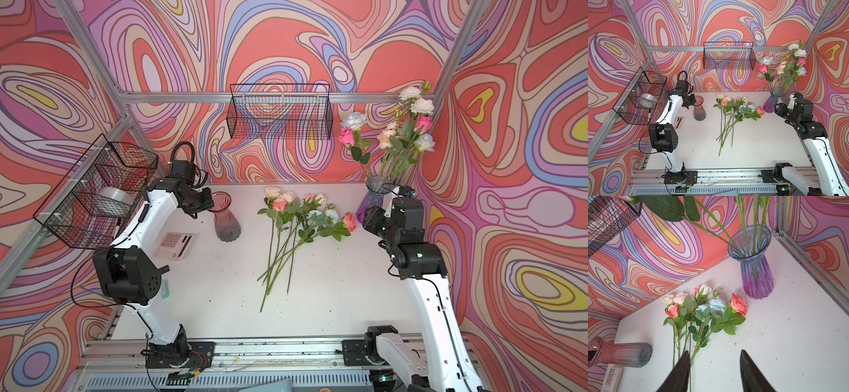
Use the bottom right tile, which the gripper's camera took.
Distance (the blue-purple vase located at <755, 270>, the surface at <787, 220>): 372mm
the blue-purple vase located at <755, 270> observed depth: 312mm
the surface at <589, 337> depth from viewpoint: 638mm
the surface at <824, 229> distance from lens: 349mm
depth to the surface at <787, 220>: 505mm
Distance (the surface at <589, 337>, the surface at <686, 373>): 987mm
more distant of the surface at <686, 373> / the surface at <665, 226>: the surface at <665, 226>
